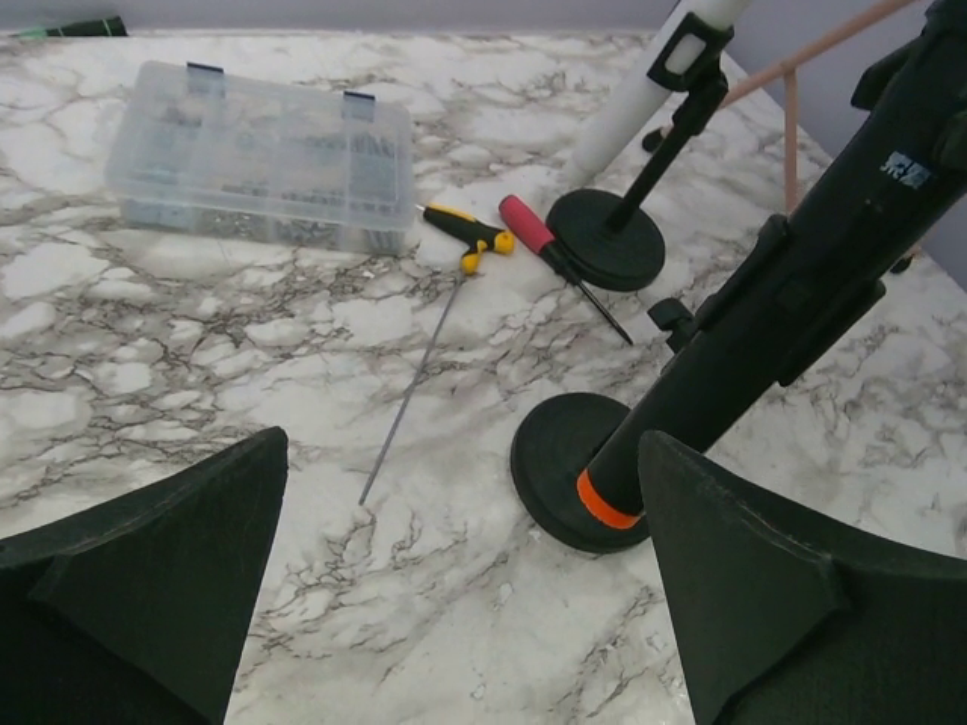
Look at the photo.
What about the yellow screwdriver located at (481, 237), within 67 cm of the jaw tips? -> yes
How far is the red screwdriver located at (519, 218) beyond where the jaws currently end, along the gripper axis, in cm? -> 33.5
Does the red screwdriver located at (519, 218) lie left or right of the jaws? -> right
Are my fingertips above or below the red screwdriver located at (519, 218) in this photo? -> below
